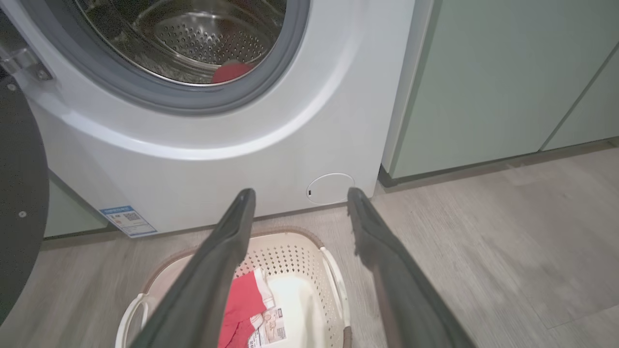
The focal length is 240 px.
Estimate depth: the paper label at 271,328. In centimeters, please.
42.3 cm

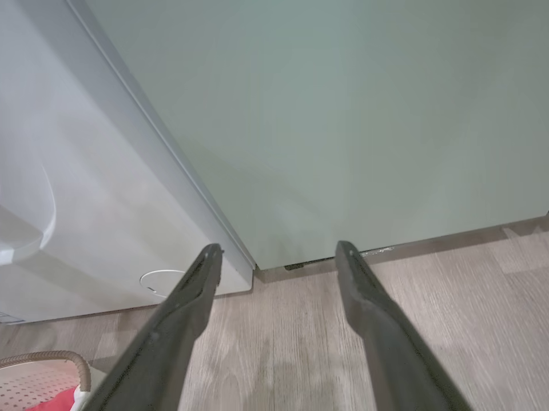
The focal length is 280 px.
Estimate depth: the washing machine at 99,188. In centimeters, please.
28.3 cm

